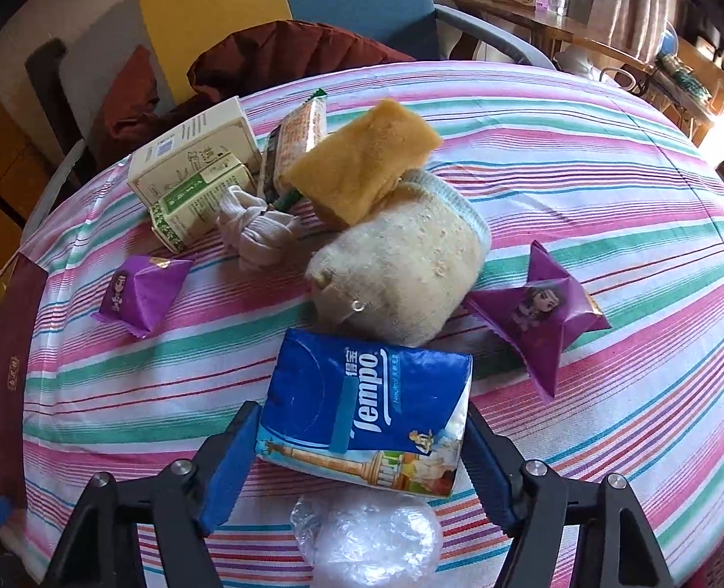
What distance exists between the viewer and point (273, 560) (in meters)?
0.09

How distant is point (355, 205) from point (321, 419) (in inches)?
3.20

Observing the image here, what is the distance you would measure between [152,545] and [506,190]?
0.989 feet

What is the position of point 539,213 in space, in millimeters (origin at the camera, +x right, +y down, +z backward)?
(111, -53, -166)

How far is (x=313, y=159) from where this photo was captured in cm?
11.7

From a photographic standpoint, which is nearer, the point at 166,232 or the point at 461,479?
the point at 461,479

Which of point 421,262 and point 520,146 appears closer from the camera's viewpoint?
point 421,262

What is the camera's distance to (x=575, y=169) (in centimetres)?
18.4

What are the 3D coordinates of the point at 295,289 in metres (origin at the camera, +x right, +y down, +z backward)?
(-0.034, -0.002, -0.155)

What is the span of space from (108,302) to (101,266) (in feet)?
0.34

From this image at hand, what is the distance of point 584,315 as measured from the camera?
9.9cm

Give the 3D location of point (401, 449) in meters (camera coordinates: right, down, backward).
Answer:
(0.013, 0.051, -0.091)

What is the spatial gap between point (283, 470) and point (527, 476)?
97 millimetres

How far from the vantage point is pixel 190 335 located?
0.495ft

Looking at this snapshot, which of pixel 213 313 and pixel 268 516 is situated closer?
pixel 268 516

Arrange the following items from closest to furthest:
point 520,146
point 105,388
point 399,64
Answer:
point 105,388 → point 520,146 → point 399,64

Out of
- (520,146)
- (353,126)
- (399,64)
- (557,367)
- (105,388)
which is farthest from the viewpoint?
(399,64)

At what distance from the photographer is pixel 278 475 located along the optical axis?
0.364 ft

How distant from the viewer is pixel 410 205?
4.65 inches

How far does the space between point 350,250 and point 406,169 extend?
4.8cm

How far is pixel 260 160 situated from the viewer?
206mm

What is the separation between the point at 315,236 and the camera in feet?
0.56

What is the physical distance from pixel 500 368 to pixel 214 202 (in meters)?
0.19
